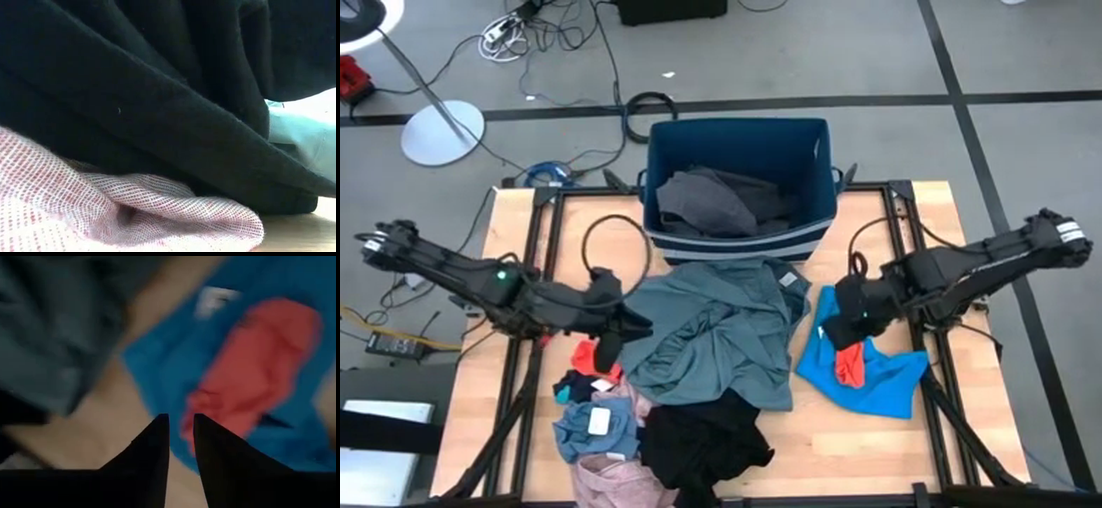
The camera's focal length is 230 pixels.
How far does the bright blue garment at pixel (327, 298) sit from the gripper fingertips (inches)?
My estimate: 5.7 inches.

